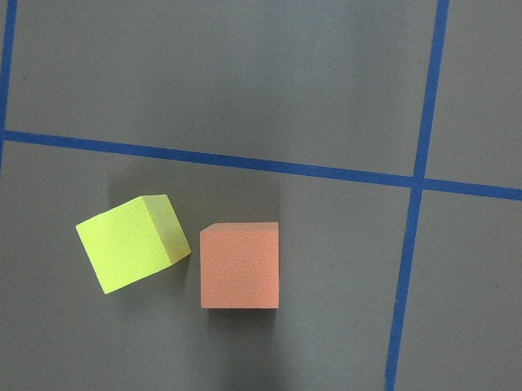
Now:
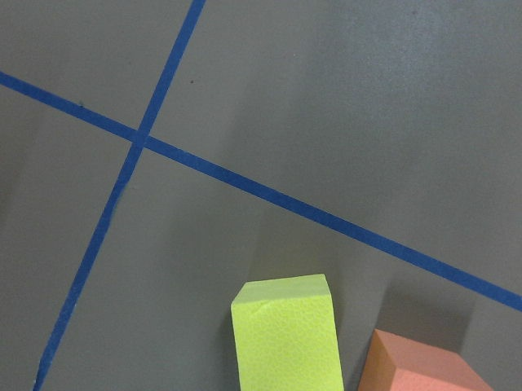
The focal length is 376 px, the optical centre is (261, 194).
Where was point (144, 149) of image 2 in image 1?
[5, 141]
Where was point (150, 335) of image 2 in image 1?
[52, 283]
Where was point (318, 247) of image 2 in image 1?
[155, 175]
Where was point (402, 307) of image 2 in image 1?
[230, 200]
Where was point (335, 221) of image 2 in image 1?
[162, 151]
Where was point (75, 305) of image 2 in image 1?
out of view
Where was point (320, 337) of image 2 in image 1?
[143, 228]
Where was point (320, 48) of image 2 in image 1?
[112, 22]
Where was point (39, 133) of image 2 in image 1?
out of view
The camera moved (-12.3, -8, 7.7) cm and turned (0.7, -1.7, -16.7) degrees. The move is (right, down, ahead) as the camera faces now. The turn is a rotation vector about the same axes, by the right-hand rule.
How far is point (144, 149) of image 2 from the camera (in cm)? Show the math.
Same point in image 1: (5, 141)
Lens distortion: small
Corrected for the turn = (5, 141) rotated by (-0.7, 1.7, 16.7) degrees = (46, 78)
Shift in x = 46 - 144 = -98 px
Pixels from centre = 46 - 261 = -215 px
Depth = (focal length * move right - pixels from centre * move ahead) / shift = (376 * (-12.3) - (-215) * 7.7) / (-98) = (-4624.8 - (-1655.5)) / (-98) = -2969.3 / (-98) = 30.3 cm
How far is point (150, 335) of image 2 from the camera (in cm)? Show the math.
Same point in image 1: (52, 283)
Lens distortion: small
Corrected for the turn = (52, 283) rotated by (-0.7, 1.7, 16.7) degrees = (49, 225)
Shift in y = 225 - 335 = -110 px
Pixels from centre = 225 - 194 = 31 px
Depth = (focal length * move down - pixels from centre * move ahead) / shift = (376 * (-8) - 31 * 7.7) / (-110) = (-3008 - 238.7) / (-110) = -3246.7 / (-110) = 29.5 cm
